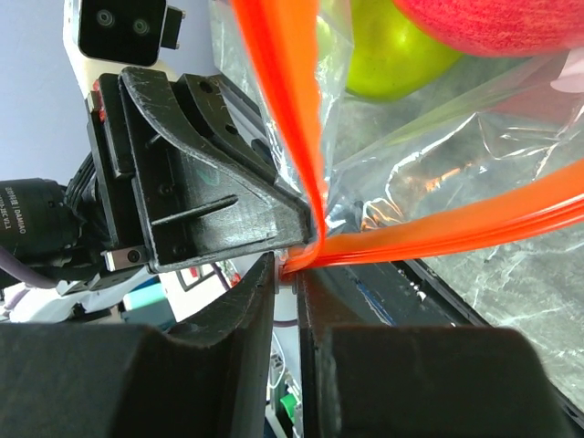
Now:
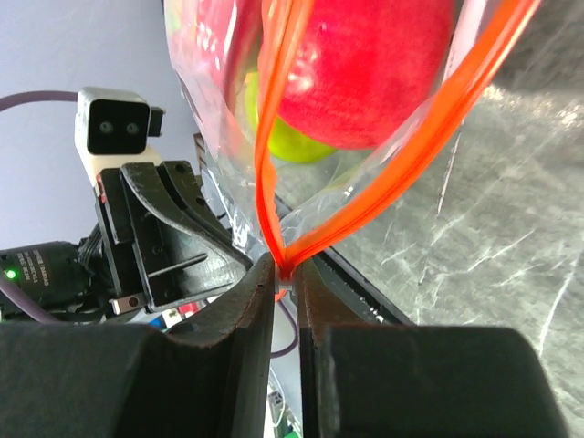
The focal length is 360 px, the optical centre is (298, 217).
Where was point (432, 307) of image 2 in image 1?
[500, 289]
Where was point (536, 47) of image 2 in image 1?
out of view
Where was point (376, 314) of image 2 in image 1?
[417, 289]
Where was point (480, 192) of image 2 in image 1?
out of view
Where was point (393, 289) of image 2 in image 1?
[447, 264]
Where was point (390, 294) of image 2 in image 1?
[440, 269]
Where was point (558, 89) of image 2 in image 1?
out of view
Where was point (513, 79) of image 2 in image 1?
out of view
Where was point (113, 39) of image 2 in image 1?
out of view
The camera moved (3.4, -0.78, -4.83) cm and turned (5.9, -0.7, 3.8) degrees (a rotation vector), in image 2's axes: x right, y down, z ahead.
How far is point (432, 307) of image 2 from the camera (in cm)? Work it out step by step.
In image 1: (500, 289)
Lens distortion: small
With the camera's turn undone = (500, 289) rotated by (-5.9, 0.7, -3.8) degrees = (517, 315)
Parallax in x = 517 - 432 = 85 px
Pixels from centre = 517 - 298 = 219 px
Depth = (focal length * move right - pixels from centre * move ahead) / parallax = (360 * 3.4 - 219 * (-4.83)) / 85 = (1224 - (-1057.77)) / 85 = 2281.77 / 85 = 26.8 cm
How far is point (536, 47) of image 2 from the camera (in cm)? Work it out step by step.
In image 1: out of view, so can't triangulate
Depth ≈ 15.5 cm
